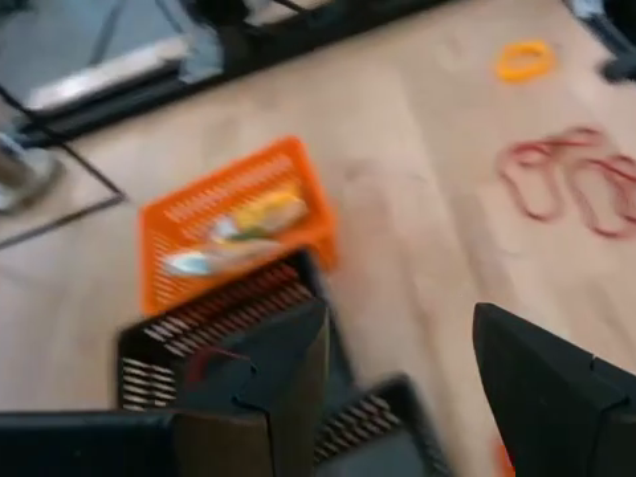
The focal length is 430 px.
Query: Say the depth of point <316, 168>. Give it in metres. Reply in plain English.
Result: The depth of point <316, 168> is 0.418 m.
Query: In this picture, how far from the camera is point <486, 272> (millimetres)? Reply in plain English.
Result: Point <486, 272> appears at a camera distance of 298 mm.
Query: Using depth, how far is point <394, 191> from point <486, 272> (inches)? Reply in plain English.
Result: Point <394, 191> and point <486, 272> sit about 4.4 in from each other.
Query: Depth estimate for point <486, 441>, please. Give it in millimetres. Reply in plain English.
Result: Point <486, 441> sits 241 mm from the camera.
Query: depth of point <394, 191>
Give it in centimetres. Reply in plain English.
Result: Relative to the camera, point <394, 191> sits at a depth of 36.9 cm.
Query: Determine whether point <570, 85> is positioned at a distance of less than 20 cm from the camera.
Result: No.
